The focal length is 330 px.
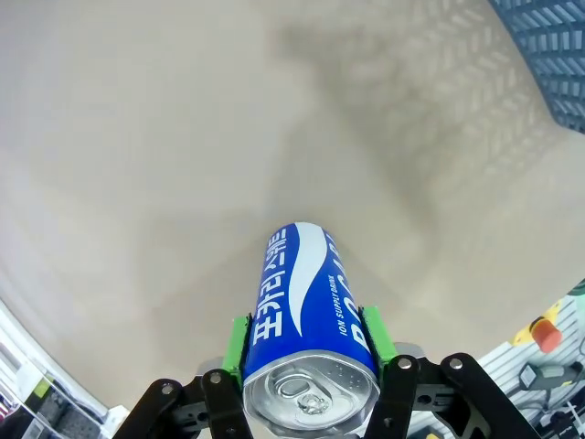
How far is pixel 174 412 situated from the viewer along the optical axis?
91mm

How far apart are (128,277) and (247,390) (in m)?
0.196

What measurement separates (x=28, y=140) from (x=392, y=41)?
29.0 cm

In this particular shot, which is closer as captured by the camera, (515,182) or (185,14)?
(185,14)

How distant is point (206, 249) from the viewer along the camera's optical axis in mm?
240

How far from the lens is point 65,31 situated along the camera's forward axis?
17.8 cm

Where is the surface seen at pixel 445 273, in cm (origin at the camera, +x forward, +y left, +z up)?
(24.2, -12.0, -3.8)

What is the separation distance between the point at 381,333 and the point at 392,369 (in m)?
0.024

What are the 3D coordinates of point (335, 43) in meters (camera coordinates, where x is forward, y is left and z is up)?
(0.185, -0.026, 0.113)

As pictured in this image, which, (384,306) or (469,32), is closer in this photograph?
(469,32)

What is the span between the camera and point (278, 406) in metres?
0.105

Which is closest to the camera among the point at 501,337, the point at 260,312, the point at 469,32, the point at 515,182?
the point at 260,312

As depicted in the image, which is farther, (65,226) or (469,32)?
(65,226)

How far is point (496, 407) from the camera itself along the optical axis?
71mm

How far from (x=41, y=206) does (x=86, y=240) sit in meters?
0.055

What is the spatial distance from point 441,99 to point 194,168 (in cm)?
17.3

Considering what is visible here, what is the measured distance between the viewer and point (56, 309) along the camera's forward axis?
0.893 ft

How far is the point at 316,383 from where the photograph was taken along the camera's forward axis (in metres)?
0.103

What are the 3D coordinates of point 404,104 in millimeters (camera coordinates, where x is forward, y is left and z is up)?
(198, -72, 78)

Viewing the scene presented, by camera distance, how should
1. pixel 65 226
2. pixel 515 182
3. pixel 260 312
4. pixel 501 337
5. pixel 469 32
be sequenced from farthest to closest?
1. pixel 501 337
2. pixel 65 226
3. pixel 515 182
4. pixel 469 32
5. pixel 260 312

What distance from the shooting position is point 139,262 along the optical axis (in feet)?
0.808

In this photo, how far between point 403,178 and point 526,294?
0.572 ft

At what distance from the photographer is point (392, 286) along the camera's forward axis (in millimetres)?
247
